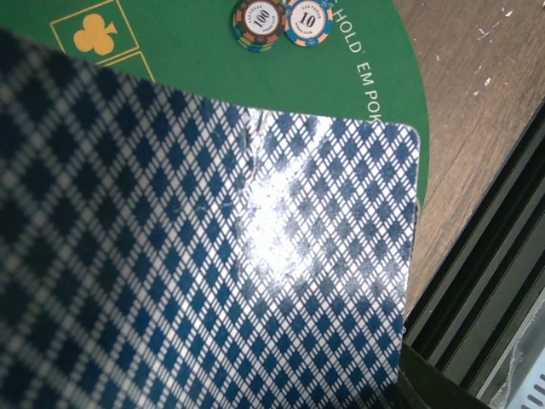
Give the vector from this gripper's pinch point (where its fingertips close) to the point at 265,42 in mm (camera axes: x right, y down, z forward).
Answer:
(-9, -166, 169)

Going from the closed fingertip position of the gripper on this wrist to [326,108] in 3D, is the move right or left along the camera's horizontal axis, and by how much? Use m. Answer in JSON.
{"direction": "right", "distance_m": 0.042}

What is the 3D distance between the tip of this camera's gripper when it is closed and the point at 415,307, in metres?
0.253

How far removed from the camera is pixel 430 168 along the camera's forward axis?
0.294m

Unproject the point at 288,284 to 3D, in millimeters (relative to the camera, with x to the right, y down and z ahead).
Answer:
(2, 11, 50)

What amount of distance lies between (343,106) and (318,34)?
62 mm

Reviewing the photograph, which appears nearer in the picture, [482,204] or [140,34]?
[140,34]

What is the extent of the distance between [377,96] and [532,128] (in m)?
0.156

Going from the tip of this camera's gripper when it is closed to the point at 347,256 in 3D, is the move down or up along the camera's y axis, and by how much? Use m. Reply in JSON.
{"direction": "up", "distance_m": 0.027}

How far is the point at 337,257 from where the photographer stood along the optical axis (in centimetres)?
5.1

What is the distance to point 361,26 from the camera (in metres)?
0.283

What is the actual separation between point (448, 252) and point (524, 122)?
0.138 metres

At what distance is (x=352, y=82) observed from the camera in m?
0.283

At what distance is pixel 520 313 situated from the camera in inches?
11.94

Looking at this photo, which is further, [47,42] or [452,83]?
[452,83]

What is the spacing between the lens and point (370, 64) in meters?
0.284

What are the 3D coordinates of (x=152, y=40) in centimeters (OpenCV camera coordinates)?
(-10.0, -13.4, 26.6)

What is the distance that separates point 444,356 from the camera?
0.976 ft

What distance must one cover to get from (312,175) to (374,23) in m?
0.291

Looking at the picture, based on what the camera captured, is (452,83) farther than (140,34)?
Yes

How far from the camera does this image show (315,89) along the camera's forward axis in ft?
0.918

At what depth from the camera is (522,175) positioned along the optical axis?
0.310m

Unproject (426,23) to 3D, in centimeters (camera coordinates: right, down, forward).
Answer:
(13.2, -16.2, 29.1)

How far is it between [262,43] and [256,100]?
44mm

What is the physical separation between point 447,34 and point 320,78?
0.407 ft
